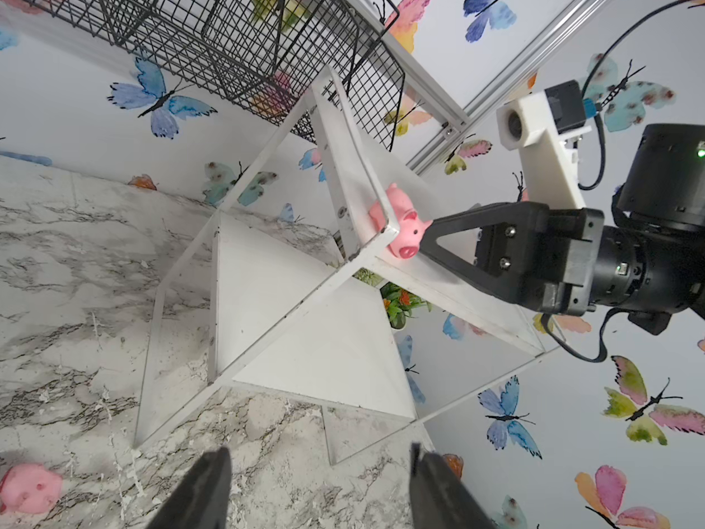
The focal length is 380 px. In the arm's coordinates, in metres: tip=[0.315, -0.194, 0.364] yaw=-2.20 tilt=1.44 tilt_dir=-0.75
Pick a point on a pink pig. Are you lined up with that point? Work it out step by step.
Pink pig: at (30, 488)
Going straight down, the gripper lands: below the picture
Error right in the picture ≈ -0.029 m
Error up in the picture ≈ 0.090 m
Picture right, in the arm's axes = (cos(yaw), sin(yaw)) = (cos(-2.20), sin(-2.20)) = (-0.589, -0.808)
Picture up, in the arm's axes = (-sin(yaw), cos(yaw)) = (0.808, -0.589)
Move = error right × picture right + error up × picture up = -0.029 × (-0.589, -0.808) + 0.090 × (0.808, -0.589) = (0.090, -0.030) m
Goal = tip + move = (0.315, -0.194) + (0.090, -0.030) = (0.405, -0.224) m
Length of the move = √(0.090² + (-0.030)²) = 0.095 m
Lined up (within 0.02 m)? 0.095 ≥ 0.02, so no
